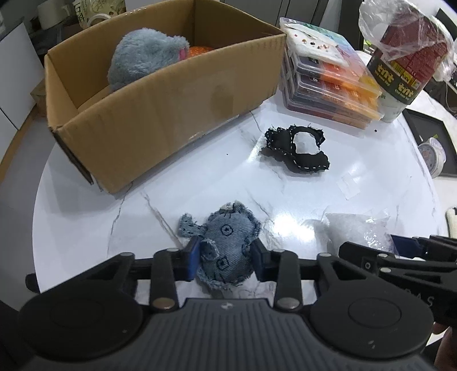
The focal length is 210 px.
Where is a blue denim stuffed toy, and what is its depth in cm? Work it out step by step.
Pixel: (229, 231)
Opposite edges: (215, 212), (234, 285)
Apparent size = sqrt((234 - 215)^2 + (285 - 212)^2) = 75 px
True size ≈ 5.4 cm
Distance from the camera = focal length * true size / apparent size = 210 * 5.4 / 75 = 15.1 cm
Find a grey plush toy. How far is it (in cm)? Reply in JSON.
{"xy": [145, 50], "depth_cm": 14.8}
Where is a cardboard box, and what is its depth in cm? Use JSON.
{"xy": [114, 135], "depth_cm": 11.6}
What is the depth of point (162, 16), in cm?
18.6
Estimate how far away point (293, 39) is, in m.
0.206
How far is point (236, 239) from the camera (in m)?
0.142
